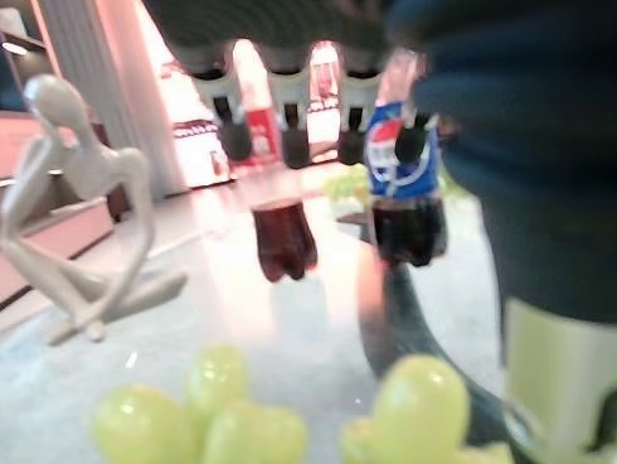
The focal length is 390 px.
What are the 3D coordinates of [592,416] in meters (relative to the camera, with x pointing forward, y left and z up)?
(0.054, -0.042, -0.027)

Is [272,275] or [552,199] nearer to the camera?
[552,199]

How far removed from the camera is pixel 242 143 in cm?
15.8

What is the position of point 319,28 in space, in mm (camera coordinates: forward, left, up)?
(87, -2, 44)

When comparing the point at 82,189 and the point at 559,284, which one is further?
the point at 82,189

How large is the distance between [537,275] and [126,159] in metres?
0.38

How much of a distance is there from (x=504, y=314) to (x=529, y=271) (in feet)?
0.04

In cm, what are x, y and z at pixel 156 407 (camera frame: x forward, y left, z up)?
(11.9, 4.7, -5.5)

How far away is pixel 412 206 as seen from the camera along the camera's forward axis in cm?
31.3

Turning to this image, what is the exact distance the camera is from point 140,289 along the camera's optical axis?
34.9 cm

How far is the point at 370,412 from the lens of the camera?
16.8 centimetres

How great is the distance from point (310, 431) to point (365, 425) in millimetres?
64

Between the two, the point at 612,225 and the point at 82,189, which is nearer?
the point at 612,225

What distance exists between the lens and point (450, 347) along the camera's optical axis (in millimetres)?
203

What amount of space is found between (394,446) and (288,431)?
1.51 inches

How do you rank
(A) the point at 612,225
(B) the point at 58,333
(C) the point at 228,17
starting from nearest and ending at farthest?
(A) the point at 612,225 < (C) the point at 228,17 < (B) the point at 58,333

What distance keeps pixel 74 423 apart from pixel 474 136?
0.797ft

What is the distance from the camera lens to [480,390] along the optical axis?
166 millimetres

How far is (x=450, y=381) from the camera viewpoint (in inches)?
3.92

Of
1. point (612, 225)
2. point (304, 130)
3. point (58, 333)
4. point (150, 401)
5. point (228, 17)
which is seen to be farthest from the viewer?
point (58, 333)

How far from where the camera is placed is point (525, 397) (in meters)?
0.06

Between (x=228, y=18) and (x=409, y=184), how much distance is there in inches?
9.70

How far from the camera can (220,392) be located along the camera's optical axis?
126 millimetres
